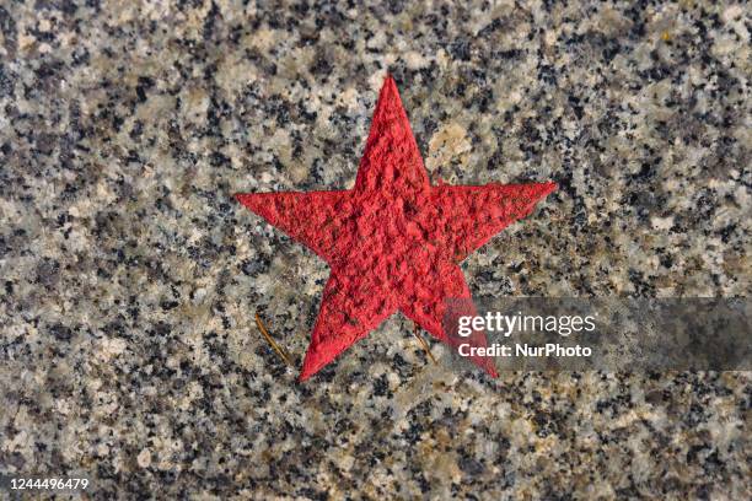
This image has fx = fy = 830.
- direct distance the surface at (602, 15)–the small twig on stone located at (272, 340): 13 centimetres
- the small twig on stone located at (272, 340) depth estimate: 24 centimetres
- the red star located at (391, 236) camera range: 23 centimetres
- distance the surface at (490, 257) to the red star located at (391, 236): 3 centimetres
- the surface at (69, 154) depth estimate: 24 centimetres
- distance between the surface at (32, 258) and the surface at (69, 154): 3 centimetres
